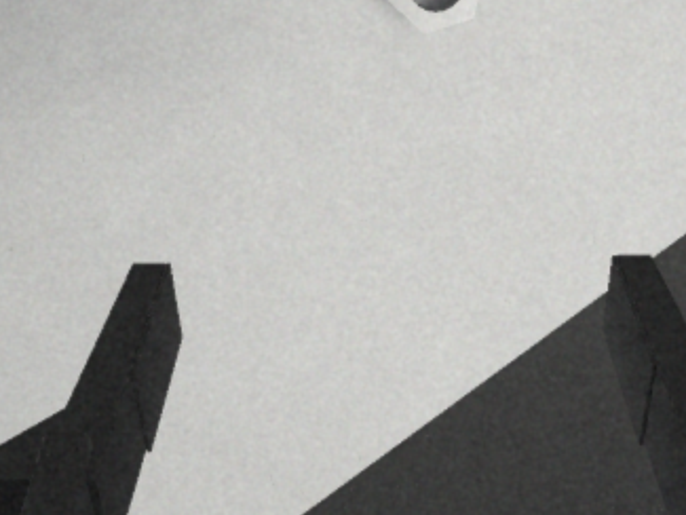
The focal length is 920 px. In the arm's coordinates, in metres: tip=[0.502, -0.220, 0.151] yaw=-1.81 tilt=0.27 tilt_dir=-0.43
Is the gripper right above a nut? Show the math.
Nut: pixel (454, 3)
Spot straight below the gripper: (359, 73)
Offset right in the image ≈ 0.041 m
Offset up in the image ≈ 0.033 m
Image right, in the arm's axes = (cos(yaw), sin(yaw)) = (cos(-1.81), sin(-1.81)) = (-0.237, -0.972)
Image up, in the arm's axes = (-sin(yaw), cos(yaw)) = (0.972, -0.237)
Move = offset right × image right + offset up × image up = 0.041 × (-0.237, -0.972) + 0.033 × (0.972, -0.237) = (0.022, -0.048) m
New position = tip + move = (0.502, -0.220) + (0.022, -0.048) = (0.524, -0.268) m
Length of the move = √(0.022² + (-0.048)²) = 0.053 m
Lined up (within 0.02 m)? 0.053 ≥ 0.02, so no
